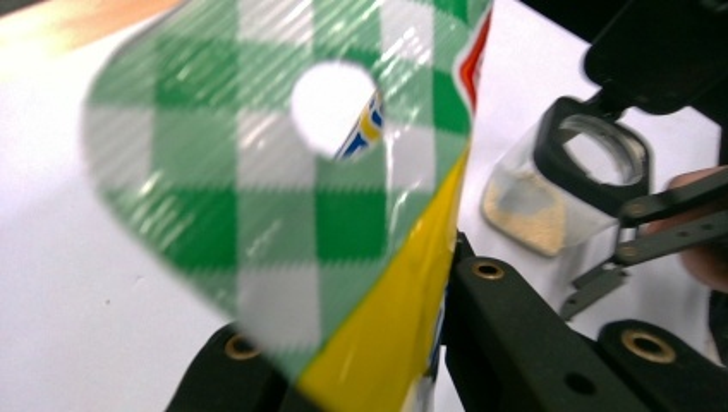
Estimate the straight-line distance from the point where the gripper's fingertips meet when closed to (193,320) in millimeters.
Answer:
149

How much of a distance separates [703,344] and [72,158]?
0.465 meters

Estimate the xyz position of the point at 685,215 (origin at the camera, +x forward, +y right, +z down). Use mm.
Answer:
(187, 163, 5)

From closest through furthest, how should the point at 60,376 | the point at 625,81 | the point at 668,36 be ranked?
the point at 60,376 → the point at 668,36 → the point at 625,81

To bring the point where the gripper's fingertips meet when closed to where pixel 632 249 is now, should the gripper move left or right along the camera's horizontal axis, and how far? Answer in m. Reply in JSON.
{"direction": "right", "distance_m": 0.119}

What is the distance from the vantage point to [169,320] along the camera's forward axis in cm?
19.8

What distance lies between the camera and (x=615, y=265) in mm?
180

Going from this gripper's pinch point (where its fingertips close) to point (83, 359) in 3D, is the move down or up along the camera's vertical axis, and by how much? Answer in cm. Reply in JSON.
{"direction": "down", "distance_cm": 7.3}

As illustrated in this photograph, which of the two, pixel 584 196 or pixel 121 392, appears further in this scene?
pixel 584 196

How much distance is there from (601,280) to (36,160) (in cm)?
32.0

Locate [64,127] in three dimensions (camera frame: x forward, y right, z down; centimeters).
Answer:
(23.5, -19.1, -5.0)

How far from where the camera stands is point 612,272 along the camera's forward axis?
0.587ft

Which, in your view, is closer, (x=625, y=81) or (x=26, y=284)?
(x=26, y=284)

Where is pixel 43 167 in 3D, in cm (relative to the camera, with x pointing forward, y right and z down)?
(22.0, -19.1, -2.3)

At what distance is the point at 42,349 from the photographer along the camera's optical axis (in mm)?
178

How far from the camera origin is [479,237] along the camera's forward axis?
27.9cm

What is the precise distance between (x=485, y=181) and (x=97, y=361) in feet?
0.923

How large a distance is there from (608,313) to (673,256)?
10.5 centimetres

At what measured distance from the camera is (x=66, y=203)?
213 millimetres

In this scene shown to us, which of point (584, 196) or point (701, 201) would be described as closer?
point (701, 201)

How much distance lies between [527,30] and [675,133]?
0.659 ft

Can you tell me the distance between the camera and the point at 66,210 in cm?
21.1

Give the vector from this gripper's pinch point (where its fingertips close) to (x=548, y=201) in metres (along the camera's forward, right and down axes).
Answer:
(0.147, 0.118, -0.005)

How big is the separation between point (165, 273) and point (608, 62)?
30.6 centimetres

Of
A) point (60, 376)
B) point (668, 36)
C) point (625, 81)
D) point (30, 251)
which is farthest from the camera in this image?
point (625, 81)

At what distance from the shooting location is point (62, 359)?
0.178 metres

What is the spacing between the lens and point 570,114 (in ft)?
0.806
